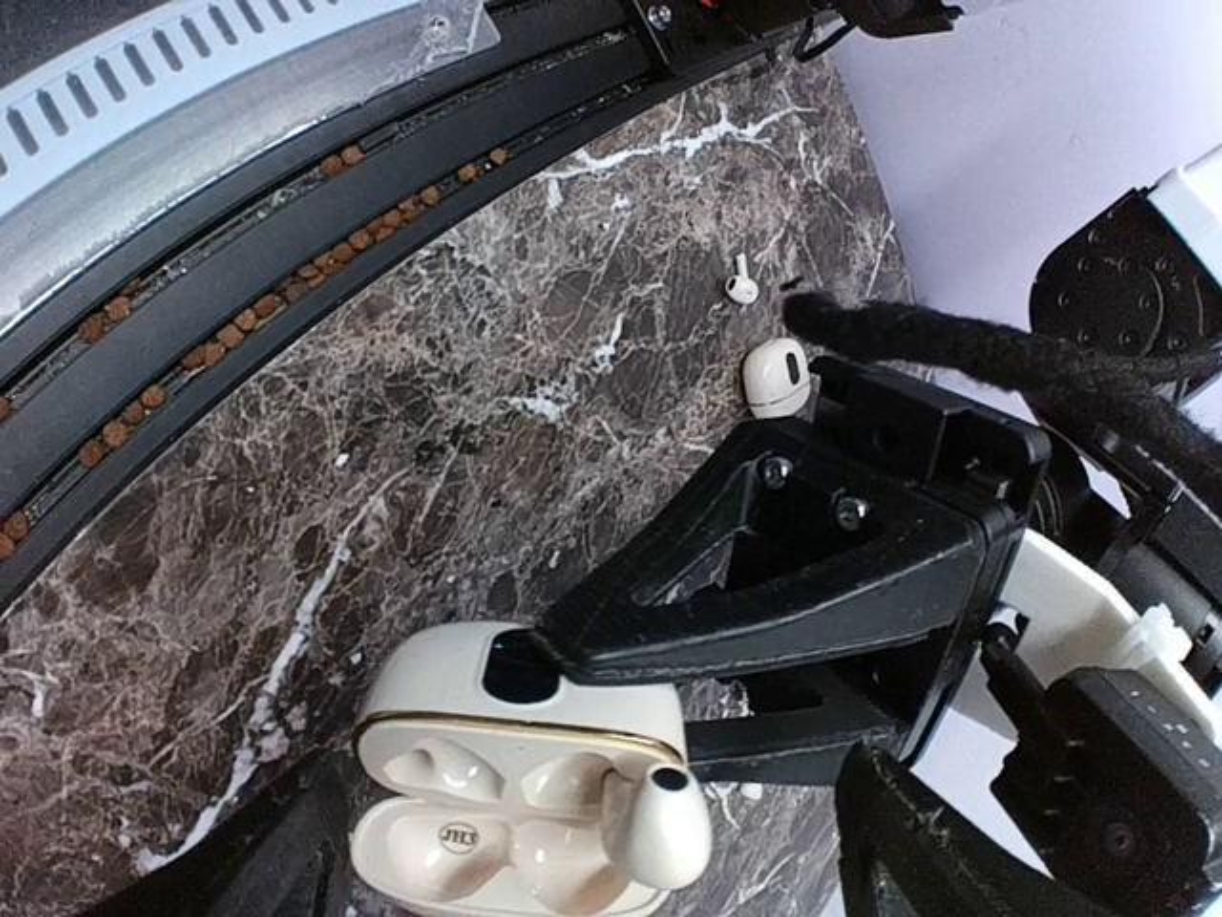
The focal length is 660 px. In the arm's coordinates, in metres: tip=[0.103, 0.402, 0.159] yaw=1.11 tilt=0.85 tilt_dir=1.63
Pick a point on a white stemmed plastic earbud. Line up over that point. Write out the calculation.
White stemmed plastic earbud: pixel (655, 820)
Spot straight below the gripper: (595, 792)
Offset right in the picture ≈ -0.004 m
Offset up in the picture ≈ 0.004 m
Picture right, in the arm's axes = (cos(yaw), sin(yaw)) = (cos(1.11), sin(1.11)) = (0.445, 0.896)
Picture up, in the arm's axes = (-sin(yaw), cos(yaw)) = (-0.896, 0.445)
Move = offset right × picture right + offset up × picture up = -0.004 × (0.445, 0.896) + 0.004 × (-0.896, 0.445) = (-0.005, -0.002) m
New position = tip + move = (0.103, 0.402) + (-0.005, -0.002) = (0.098, 0.400) m
Length of the move = √((-0.005)² + (-0.002)²) = 0.005 m
Already lined up (within 0.02 m)? 0.005 < 0.02, so yes
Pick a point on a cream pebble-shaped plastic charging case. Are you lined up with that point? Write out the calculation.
Cream pebble-shaped plastic charging case: pixel (489, 830)
Spot straight below the gripper: (595, 792)
Offset right in the picture ≈ -0.010 m
Offset up in the picture ≈ -0.011 m
Picture right, in the arm's axes = (cos(yaw), sin(yaw)) = (cos(1.11), sin(1.11)) = (0.445, 0.896)
Picture up, in the arm's axes = (-sin(yaw), cos(yaw)) = (-0.896, 0.445)
Move = offset right × picture right + offset up × picture up = -0.010 × (0.445, 0.896) + (-0.011) × (-0.896, 0.445) = (0.005, -0.014) m
New position = tip + move = (0.103, 0.402) + (0.005, -0.014) = (0.108, 0.388) m
Length of the move = √(0.005² + (-0.014)²) = 0.015 m
Lined up (within 0.02 m)? 0.015 < 0.02, so yes
